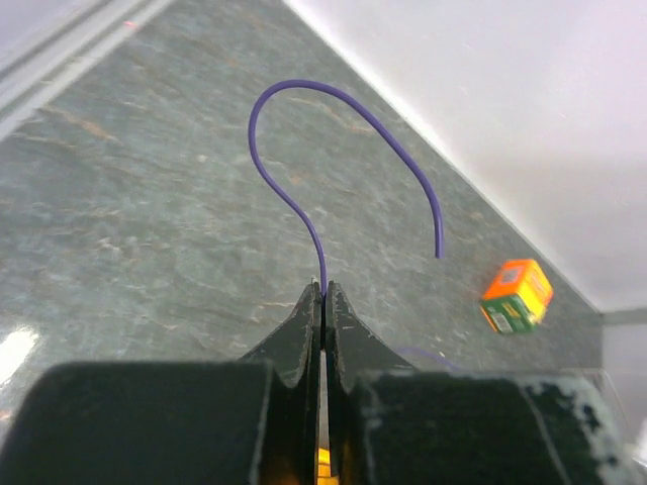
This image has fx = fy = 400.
[request] I'd like the distance from the camera to the spot at pixel (505, 362). Use meters.
[reply] ~0.702m
[request] Say the depth of the spot at pixel (616, 59). Use meters.
[reply] ~0.556m
[request] Which is nearest the camera out of the spot at pixel (309, 152) and the spot at pixel (147, 289)?
[reply] The spot at pixel (147, 289)
[request] which of the spot at pixel (316, 43) and the spot at pixel (130, 116) does the camera see from farther away
[reply] The spot at pixel (316, 43)
[request] Now find how far the spot at pixel (316, 43) is from the spot at pixel (130, 116). Use meters.
[reply] ~0.340m
[request] how far away is the spot at pixel (405, 51) from the camera in this shot
Use meters.
[reply] ~0.650m
